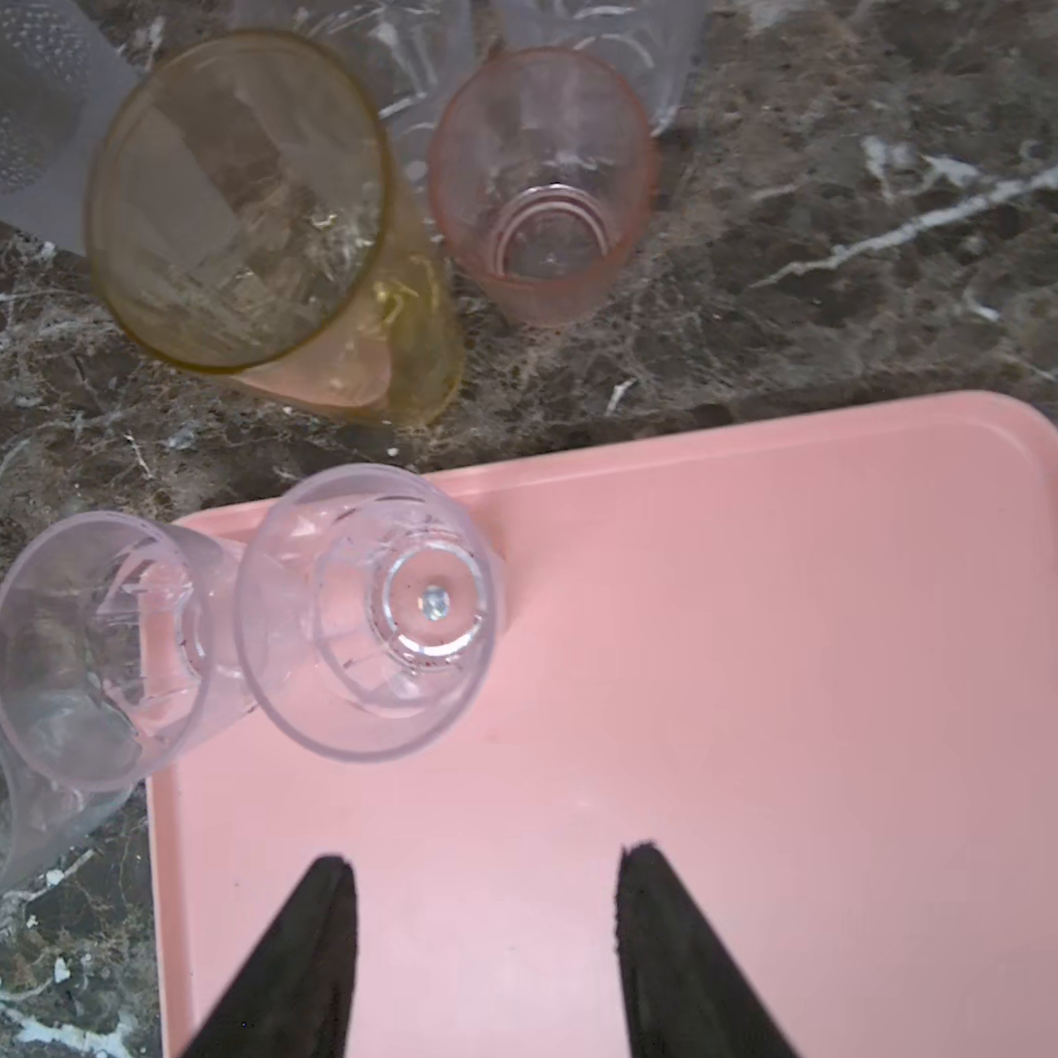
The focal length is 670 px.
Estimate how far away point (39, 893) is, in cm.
31.9
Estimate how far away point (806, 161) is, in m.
0.278
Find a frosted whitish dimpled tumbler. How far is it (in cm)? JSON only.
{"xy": [20, 82], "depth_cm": 25.6}
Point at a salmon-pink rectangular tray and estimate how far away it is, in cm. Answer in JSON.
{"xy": [803, 683], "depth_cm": 26.0}
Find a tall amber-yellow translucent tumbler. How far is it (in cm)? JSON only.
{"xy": [253, 115], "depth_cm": 18.0}
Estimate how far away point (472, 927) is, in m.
0.277
